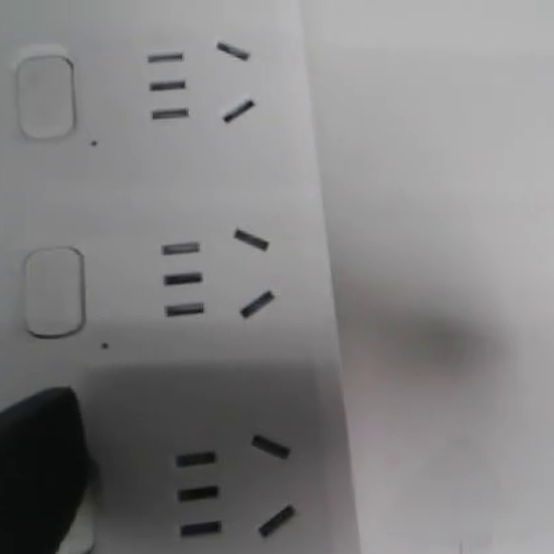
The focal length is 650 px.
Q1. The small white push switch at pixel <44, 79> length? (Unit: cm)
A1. 1.7 cm

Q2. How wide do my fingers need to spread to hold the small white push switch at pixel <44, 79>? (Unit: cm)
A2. 1.1 cm

